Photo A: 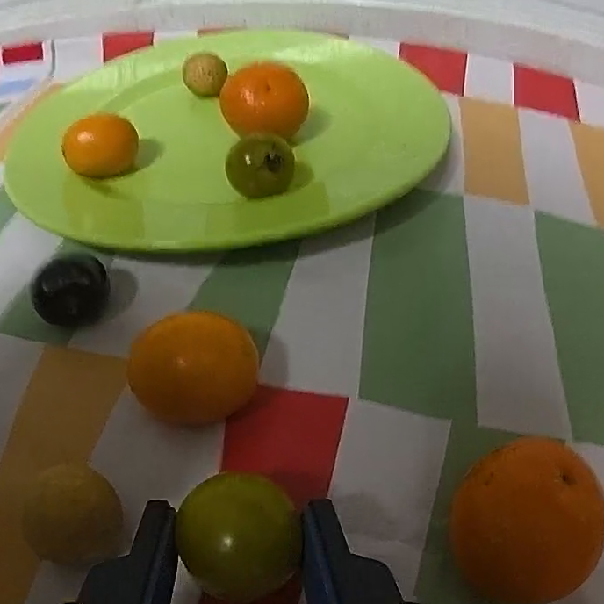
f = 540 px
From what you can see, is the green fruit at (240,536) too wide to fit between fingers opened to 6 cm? No.
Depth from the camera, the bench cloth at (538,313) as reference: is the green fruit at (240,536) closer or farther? closer
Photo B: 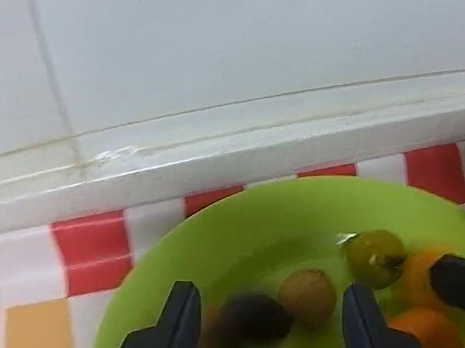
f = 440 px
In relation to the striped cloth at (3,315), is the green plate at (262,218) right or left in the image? right
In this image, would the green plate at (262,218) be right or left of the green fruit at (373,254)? left
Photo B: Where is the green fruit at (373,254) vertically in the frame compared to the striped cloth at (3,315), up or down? up
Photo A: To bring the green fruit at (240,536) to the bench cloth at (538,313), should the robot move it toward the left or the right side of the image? right
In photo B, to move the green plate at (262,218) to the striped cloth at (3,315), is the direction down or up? down
